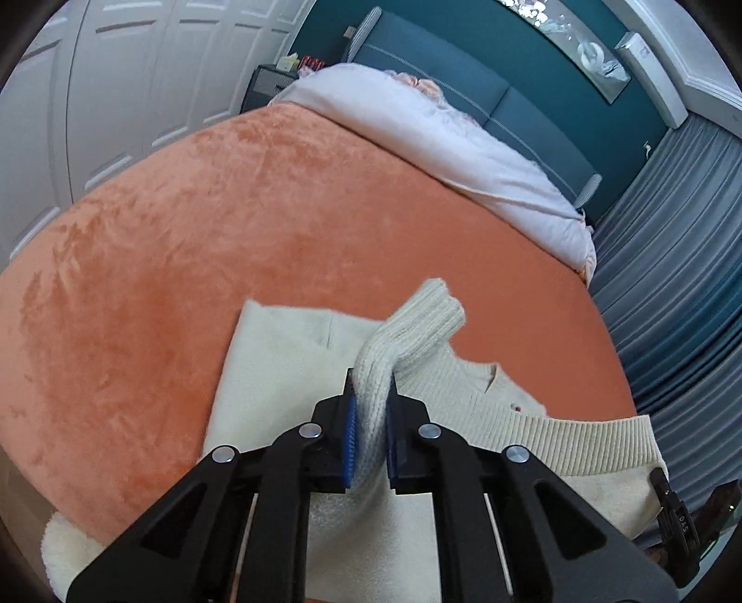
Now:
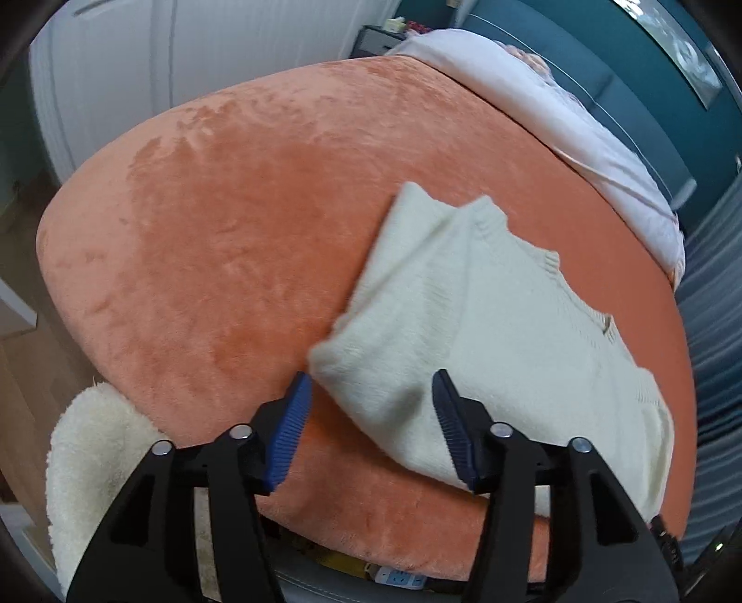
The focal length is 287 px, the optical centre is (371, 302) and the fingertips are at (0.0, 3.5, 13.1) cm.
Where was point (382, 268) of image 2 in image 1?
[226, 403]
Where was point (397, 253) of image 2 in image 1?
[237, 386]
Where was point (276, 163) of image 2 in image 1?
[134, 299]
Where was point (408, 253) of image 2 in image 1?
[249, 383]
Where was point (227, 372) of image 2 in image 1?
[135, 507]
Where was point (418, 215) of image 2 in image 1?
[255, 340]
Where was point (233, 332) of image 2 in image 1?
[129, 478]
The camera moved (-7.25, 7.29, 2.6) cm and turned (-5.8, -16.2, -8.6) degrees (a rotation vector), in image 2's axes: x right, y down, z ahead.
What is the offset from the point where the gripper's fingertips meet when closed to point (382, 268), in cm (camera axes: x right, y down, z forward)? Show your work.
Match in image 1: (226, 403)
Lens distortion: too large to triangulate
Estimated depth ≈ 18.6 cm
Right of the camera = (x - centre x) · depth / focal length = (382 - 371) · 18.6 / 287 = 0.7 cm
Down from the camera = (y - centre y) · depth / focal length = (268 - 302) · 18.6 / 287 = -2.2 cm
Offset = (right, down, depth) - fingertips = (0.7, -2.2, 18.6) - (0.0, 3.5, 13.1) = (0.7, -5.7, 5.5) cm
Would the fingertips close on that exact spot? no
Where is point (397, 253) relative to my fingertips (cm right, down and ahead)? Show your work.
Match in image 1: (237, 386)
Lens distortion: too large to triangulate
Estimated depth ≈ 19.6 cm
Right of the camera = (x - centre x) · depth / focal length = (397 - 371) · 19.6 / 287 = 1.8 cm
Down from the camera = (y - centre y) · depth / focal length = (253 - 302) · 19.6 / 287 = -3.3 cm
Offset = (right, down, depth) - fingertips = (1.8, -3.3, 19.6) - (0.0, 3.5, 13.1) = (1.8, -6.8, 6.5) cm
Would the fingertips close on that exact spot? no
